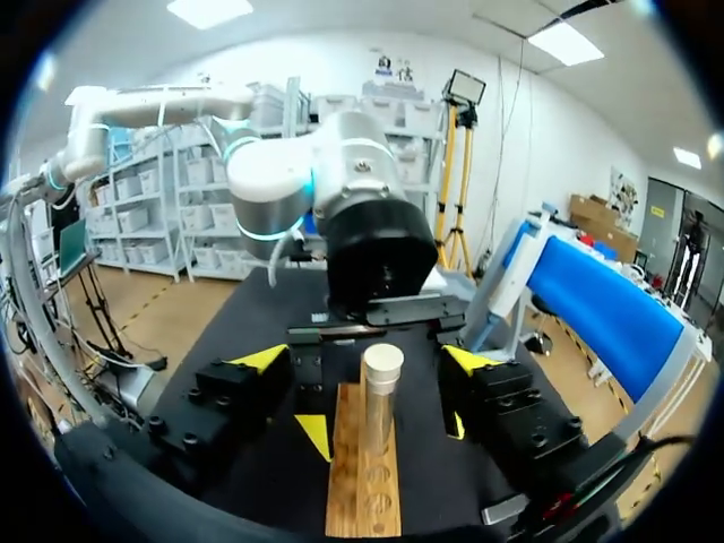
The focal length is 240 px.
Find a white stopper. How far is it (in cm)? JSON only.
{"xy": [382, 359], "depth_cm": 12.3}
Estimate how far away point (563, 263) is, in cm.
19.0
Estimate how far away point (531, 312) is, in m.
1.827
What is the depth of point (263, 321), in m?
0.475
